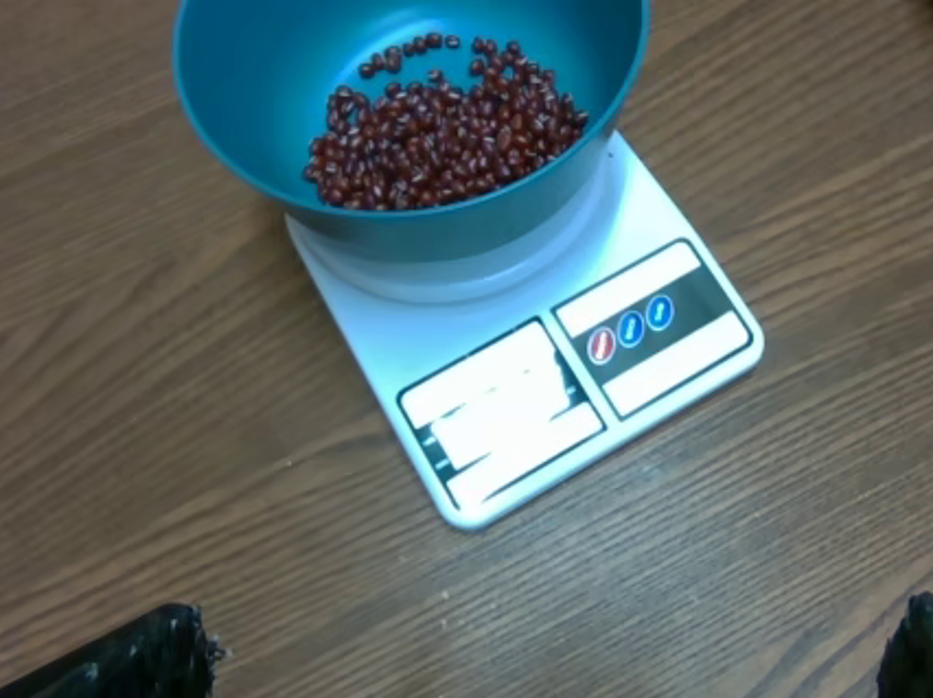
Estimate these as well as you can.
The lateral and vertical move bringing the gripper in line with the bowl at pixel (270, 53) is 11.6 cm to the left and 7.1 cm up.
Relative to the camera, the bowl at pixel (270, 53) sits at a depth of 28.7 cm.
Right now, the scale at pixel (533, 357) is 20.3 cm from the gripper tips.
